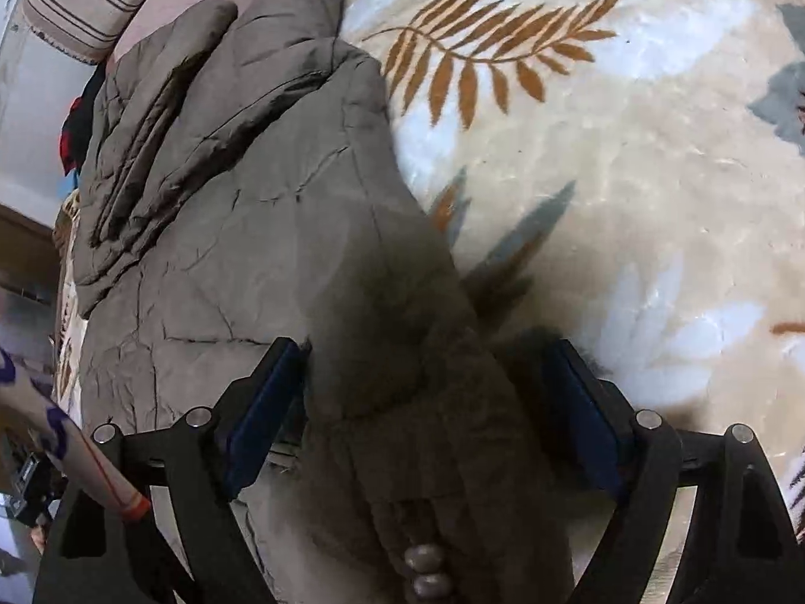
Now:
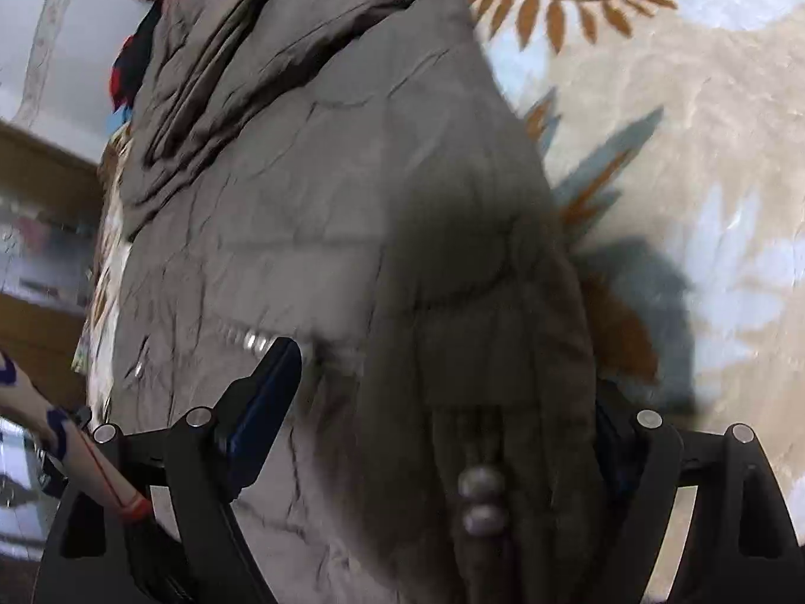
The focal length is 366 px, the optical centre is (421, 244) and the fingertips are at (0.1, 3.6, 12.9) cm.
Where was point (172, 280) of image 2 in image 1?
[126, 364]
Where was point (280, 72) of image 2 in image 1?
[207, 157]
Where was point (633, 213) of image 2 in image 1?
[544, 301]
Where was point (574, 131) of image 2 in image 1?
[483, 216]
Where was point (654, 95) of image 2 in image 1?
[565, 169]
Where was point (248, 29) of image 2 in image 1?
[175, 112]
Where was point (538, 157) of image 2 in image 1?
[447, 248]
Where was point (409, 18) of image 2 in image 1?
[316, 103]
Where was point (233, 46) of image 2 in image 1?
[162, 130]
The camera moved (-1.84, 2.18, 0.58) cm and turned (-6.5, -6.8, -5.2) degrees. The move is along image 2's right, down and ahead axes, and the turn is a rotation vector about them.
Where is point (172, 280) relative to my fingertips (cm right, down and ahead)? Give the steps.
Match in image 1: (126, 364)
Lens distortion: too large to triangulate
Depth by eye ≈ 25.1 cm
Right of the camera ≈ -20.6 cm
Down from the camera ≈ 3.0 cm
From the fingertips = (right, down, depth) − fingertips = (-20.6, 3.0, 25.1) − (0.1, 3.6, 12.9) = (-20.7, -0.6, 12.2) cm
Between the fingers? no
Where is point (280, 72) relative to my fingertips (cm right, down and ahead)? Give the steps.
Match in image 1: (207, 157)
Lens distortion: too large to triangulate
Depth by eye ≈ 21.8 cm
Right of the camera ≈ -9.6 cm
Down from the camera ≈ -11.9 cm
From the fingertips = (right, down, depth) − fingertips = (-9.6, -11.9, 21.8) − (0.1, 3.6, 12.9) = (-9.7, -15.5, 8.9) cm
Between the fingers? no
